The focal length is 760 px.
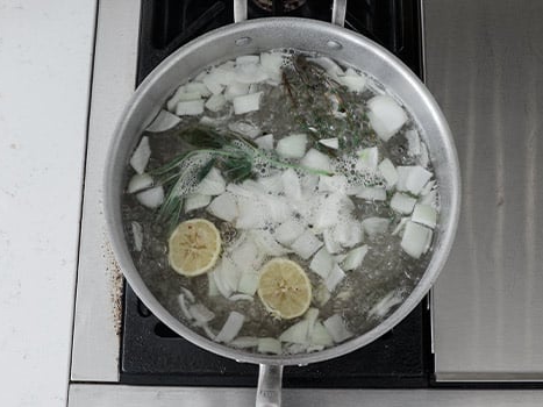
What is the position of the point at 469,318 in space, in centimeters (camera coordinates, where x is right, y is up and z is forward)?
(29, -17, 112)

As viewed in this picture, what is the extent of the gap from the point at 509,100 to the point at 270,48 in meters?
0.40

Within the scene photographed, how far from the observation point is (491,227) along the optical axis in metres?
1.15

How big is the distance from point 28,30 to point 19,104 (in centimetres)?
13

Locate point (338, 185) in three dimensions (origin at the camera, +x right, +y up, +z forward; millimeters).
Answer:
(92, 25, 1037)

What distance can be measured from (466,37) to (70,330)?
30.3 inches

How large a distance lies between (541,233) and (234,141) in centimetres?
49

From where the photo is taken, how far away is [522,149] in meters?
1.18

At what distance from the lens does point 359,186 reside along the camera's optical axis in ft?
3.40

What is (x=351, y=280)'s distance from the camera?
1015 mm

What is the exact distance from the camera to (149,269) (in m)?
1.00

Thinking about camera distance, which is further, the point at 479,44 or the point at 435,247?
the point at 479,44

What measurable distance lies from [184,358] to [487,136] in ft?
1.88

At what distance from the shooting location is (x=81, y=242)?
45.6 inches

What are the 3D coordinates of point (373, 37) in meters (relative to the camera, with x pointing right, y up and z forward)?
(0.16, 0.26, 1.18)

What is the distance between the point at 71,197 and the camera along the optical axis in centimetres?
119

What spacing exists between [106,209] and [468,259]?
54 centimetres

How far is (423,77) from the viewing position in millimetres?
1194

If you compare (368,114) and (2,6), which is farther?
(2,6)

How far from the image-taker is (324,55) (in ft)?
3.54
